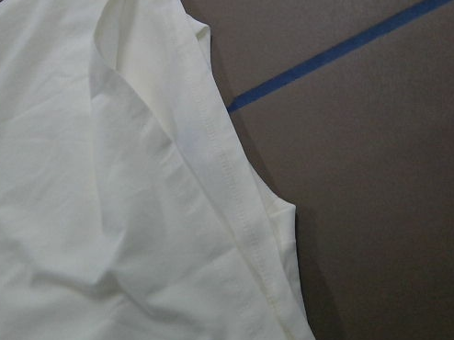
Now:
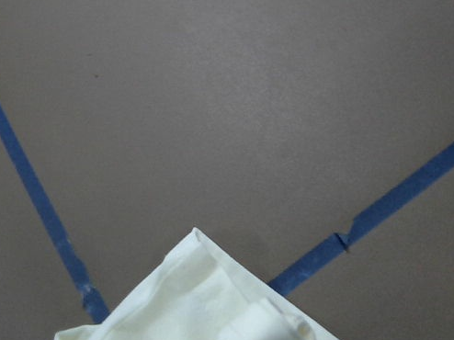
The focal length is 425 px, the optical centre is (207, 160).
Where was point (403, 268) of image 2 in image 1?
[254, 132]
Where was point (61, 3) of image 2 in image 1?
out of view
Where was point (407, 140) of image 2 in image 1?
[290, 47]
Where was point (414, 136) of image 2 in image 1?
[295, 45]
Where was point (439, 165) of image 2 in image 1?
[303, 68]
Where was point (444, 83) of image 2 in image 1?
[332, 7]
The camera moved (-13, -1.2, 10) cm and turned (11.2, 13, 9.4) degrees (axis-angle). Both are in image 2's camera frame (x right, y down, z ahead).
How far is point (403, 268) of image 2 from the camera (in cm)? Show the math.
Match in image 1: (254, 132)
Lens distortion: small
Without the rotation = (254, 132) rotated by (-11.2, -13, -9.4) degrees = (159, 216)
Shift in x = 159 − 403 = -244 px
Pixels from centre = 159 − 207 = -48 px
Depth = (focal length × move right − pixels from centre × move ahead) ÷ shift = (425 × (-13) − (-48) × 10) ÷ (-244) = (-5525 − (-480)) ÷ (-244) = -5045 ÷ (-244) = 20.7 cm
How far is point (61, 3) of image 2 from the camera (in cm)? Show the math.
Match in image 1: out of view, so can't triangulate
Depth by eye ≈ 33.7 cm
